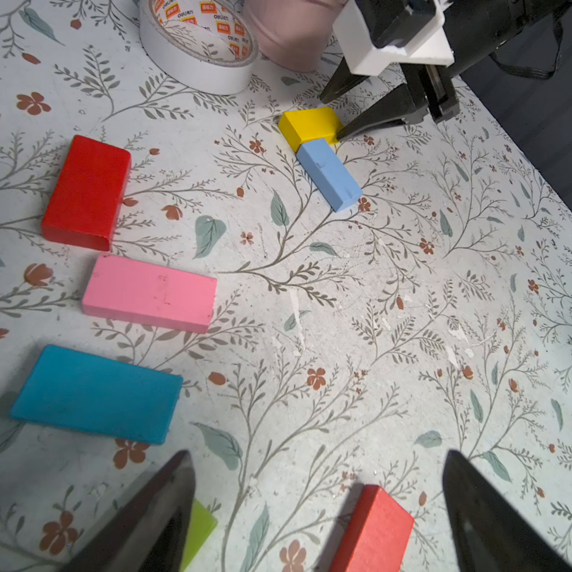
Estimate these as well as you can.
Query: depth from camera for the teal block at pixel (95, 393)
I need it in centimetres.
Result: 14.1 cm
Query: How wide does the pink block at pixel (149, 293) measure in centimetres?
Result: 3.1 cm
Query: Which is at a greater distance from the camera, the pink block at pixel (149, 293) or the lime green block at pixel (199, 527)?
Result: the pink block
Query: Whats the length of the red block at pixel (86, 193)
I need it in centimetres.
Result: 6.2 cm
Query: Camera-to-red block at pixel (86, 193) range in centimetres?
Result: 17.4 cm
